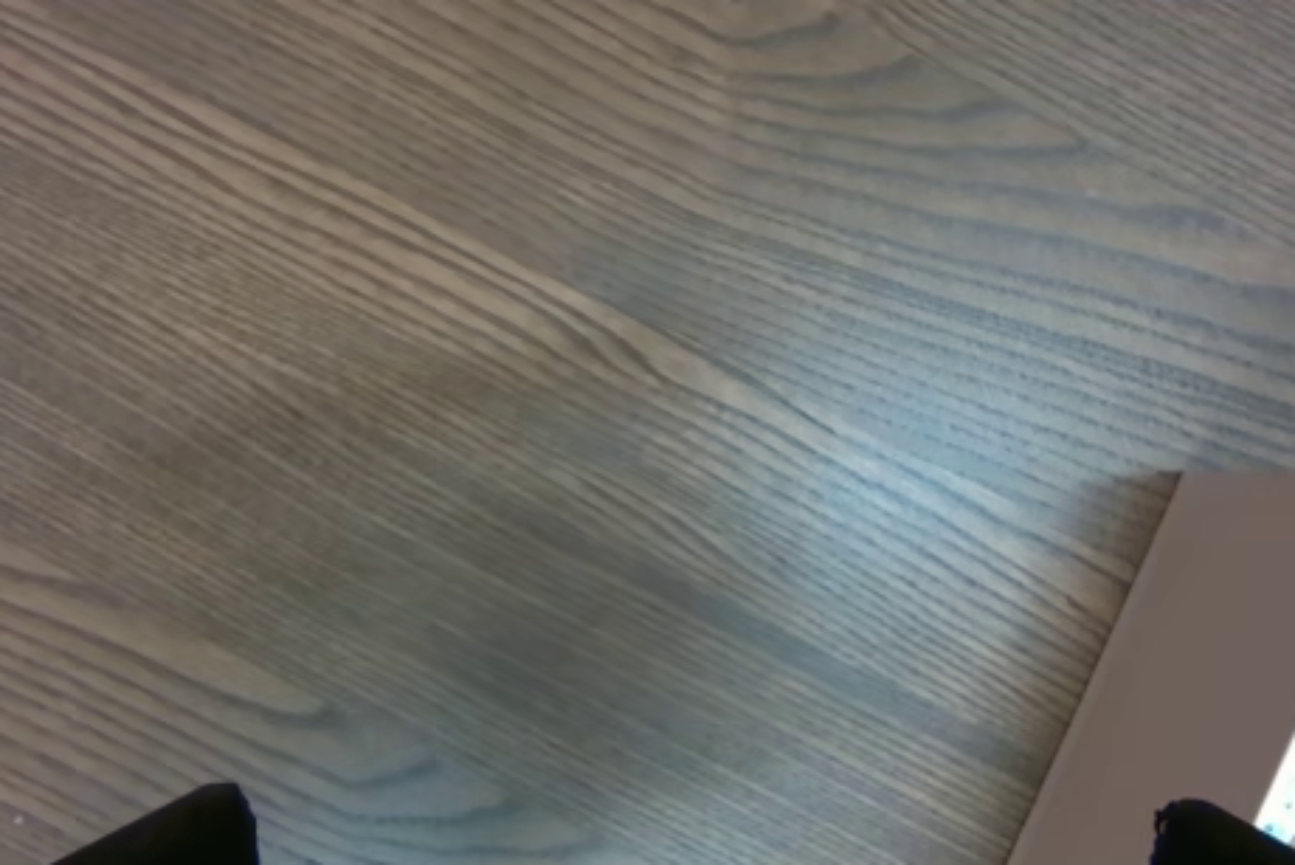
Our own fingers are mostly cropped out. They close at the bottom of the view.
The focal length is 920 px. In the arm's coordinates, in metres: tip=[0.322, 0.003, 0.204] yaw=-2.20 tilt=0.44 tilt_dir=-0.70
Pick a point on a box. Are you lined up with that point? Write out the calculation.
Box: at (1279, 545)
Spot straight below the gripper: (687, 601)
Gap right in the image: about 0.158 m
Gap up in the image: about 0.024 m
Image right, in the arm's axes = (cos(yaw), sin(yaw)) = (cos(-2.20), sin(-2.20)) = (-0.589, -0.808)
Image up, in the arm's axes = (-sin(yaw), cos(yaw)) = (0.808, -0.589)
Move = gap right * image right + gap up * image up = 0.158 * (-0.589, -0.808) + 0.024 * (0.808, -0.589) = (-0.074, -0.142) m
New position = tip + move = (0.322, 0.003) + (-0.074, -0.142) = (0.248, -0.139) m
Distance to move = sqrt((-0.074)^2 + (-0.142)^2) = 0.160 m
Lined up (within 0.02 m)? 0.160 >= 0.02, so no
